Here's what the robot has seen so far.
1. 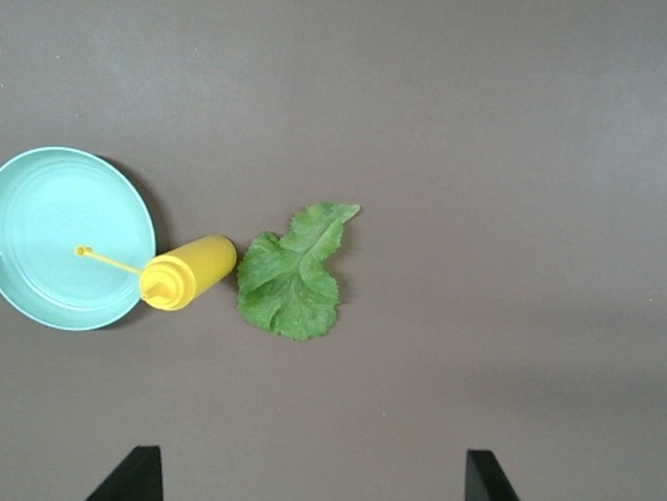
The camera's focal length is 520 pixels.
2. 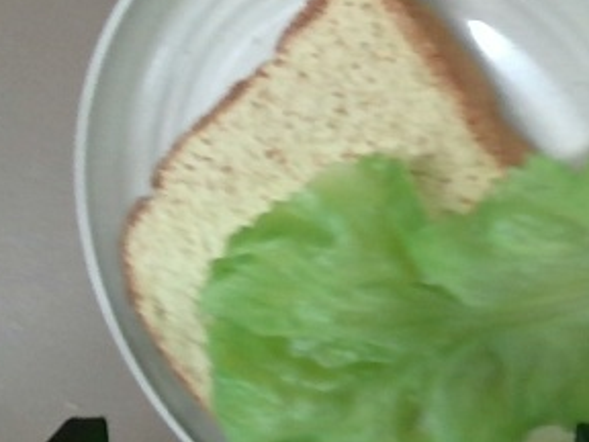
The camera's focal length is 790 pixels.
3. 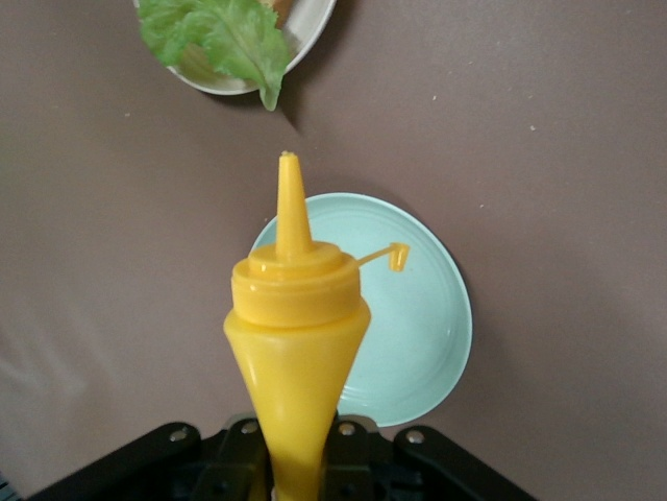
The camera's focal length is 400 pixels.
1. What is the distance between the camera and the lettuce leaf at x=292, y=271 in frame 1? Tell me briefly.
The camera is 0.554m from the lettuce leaf at x=292, y=271 in frame 1.
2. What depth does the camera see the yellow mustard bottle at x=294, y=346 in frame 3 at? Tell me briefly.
I'd estimate 0.105m.
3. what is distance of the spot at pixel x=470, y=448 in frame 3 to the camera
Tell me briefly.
It's roughly 0.334m from the lens.
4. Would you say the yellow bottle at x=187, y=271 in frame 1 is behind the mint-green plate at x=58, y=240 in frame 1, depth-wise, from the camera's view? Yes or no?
No
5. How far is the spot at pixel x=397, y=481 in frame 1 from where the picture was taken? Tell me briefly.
The spot at pixel x=397, y=481 in frame 1 sits about 0.593m away.
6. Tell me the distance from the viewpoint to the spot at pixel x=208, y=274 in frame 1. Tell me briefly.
Roughly 0.473m from the viewpoint.
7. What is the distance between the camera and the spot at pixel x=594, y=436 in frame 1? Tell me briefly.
Somewhere near 0.561m.
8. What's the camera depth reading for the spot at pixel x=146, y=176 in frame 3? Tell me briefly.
About 0.417m.
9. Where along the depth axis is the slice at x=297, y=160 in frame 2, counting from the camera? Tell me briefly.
Around 0.226m.
